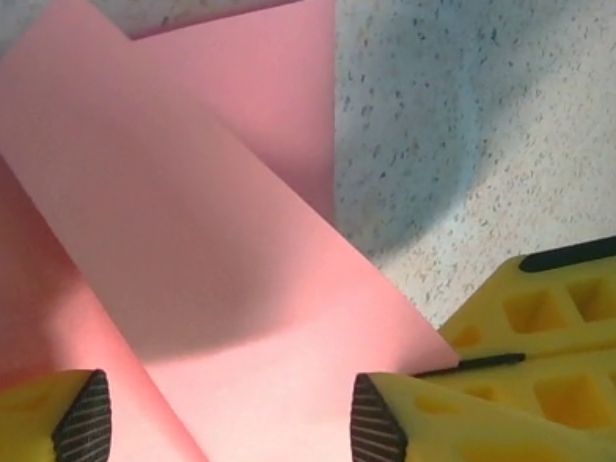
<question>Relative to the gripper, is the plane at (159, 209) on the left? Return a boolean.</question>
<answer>True</answer>
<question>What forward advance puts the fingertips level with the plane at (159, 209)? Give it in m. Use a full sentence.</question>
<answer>The along-axis distance from the fingertips to the plane at (159, 209) works out to 0.014 m.</answer>
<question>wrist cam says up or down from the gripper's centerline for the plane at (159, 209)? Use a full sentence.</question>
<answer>Judging by the wrist camera, the tool tip reaches alignment with the plane at (159, 209) by moving up.</answer>
